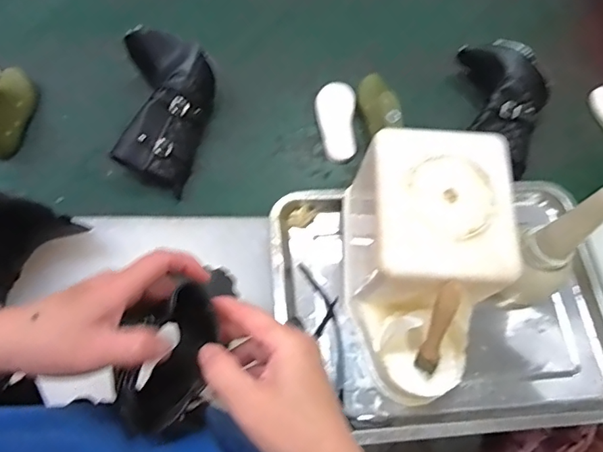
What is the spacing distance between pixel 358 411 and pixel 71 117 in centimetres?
57.8

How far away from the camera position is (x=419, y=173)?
1.515ft

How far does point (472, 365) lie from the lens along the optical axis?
0.56 m

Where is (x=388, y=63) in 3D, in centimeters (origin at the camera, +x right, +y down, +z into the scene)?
(16.4, -30.5, 93.0)

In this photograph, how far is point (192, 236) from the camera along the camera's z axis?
23.71 inches

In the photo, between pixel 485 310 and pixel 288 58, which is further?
pixel 288 58

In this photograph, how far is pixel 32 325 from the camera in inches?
11.22

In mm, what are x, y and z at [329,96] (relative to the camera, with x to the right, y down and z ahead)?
(43, -199, 761)

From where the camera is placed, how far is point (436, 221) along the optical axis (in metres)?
0.45

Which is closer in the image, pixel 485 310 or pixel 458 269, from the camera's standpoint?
pixel 458 269

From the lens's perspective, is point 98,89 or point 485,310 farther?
point 98,89

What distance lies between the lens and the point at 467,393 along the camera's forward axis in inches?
21.92

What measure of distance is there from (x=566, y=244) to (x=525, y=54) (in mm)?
346

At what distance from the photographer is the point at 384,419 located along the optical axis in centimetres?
53.4

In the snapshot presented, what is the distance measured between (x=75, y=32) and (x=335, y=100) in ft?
1.42

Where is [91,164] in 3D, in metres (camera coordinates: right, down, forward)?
(-0.300, -0.088, 0.699)

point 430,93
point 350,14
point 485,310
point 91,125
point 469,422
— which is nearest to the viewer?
point 469,422

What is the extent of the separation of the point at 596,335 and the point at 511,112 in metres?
0.33

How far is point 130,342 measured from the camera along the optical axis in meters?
0.28

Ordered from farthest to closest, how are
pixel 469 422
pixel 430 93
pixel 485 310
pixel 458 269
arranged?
pixel 430 93
pixel 485 310
pixel 469 422
pixel 458 269

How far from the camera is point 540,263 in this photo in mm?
547

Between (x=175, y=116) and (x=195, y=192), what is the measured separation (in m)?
0.11

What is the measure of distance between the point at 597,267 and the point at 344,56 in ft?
1.81
